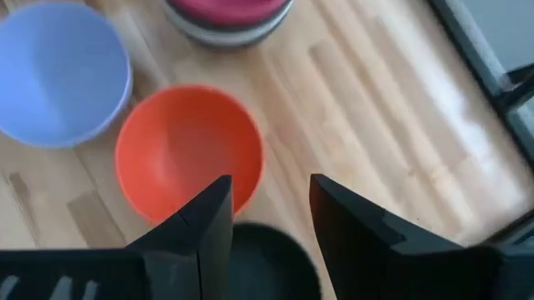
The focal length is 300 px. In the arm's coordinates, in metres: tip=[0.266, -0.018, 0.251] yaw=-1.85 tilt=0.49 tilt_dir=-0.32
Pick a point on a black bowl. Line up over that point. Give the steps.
Black bowl: at (272, 272)
Where the gripper would land: (252, 179)
Error right in the image ≈ 0.027 m
Error up in the image ≈ -0.109 m
Image right, in the arm's axes = (cos(yaw), sin(yaw)) = (cos(-1.85), sin(-1.85)) = (-0.276, -0.961)
Image up, in the arm's axes = (-sin(yaw), cos(yaw)) = (0.961, -0.276)
Move = error right × image right + error up × image up = 0.027 × (-0.276, -0.961) + (-0.109) × (0.961, -0.276) = (-0.112, 0.004) m
Goal = tip + move = (0.266, -0.018) + (-0.112, 0.004) = (0.154, -0.014) m
Length of the move = √((-0.112)² + 0.004²) = 0.112 m
Already lined up (within 0.02 m)? 0.112 ≥ 0.02, so no
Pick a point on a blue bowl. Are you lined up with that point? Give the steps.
Blue bowl: at (53, 72)
Where the gripper would land: (252, 179)
Error right in the image ≈ -0.224 m
Error up in the image ≈ 0.117 m
Image right, in the arm's axes = (cos(yaw), sin(yaw)) = (cos(-1.85), sin(-1.85)) = (-0.276, -0.961)
Image up, in the arm's axes = (-sin(yaw), cos(yaw)) = (0.961, -0.276)
Move = error right × image right + error up × image up = -0.224 × (-0.276, -0.961) + 0.117 × (0.961, -0.276) = (0.174, 0.183) m
Goal = tip + move = (0.266, -0.018) + (0.174, 0.183) = (0.440, 0.165) m
Length of the move = √(0.174² + 0.183²) = 0.253 m
Lined up (within 0.02 m)? 0.253 ≥ 0.02, so no
